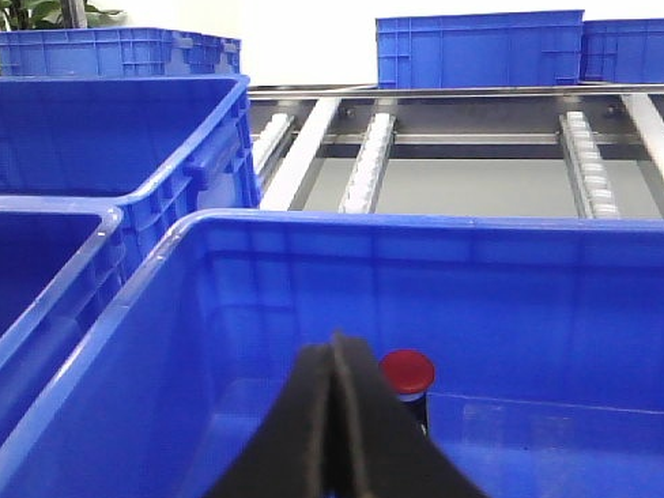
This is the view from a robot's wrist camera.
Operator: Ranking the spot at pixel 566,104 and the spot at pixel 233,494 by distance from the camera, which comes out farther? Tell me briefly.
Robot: Looks like the spot at pixel 566,104.
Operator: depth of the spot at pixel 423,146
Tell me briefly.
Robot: Depth: 107.3 cm.
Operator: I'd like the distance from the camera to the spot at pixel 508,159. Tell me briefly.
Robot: 105.2 cm from the camera.
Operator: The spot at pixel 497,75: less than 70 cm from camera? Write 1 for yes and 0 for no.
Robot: 0
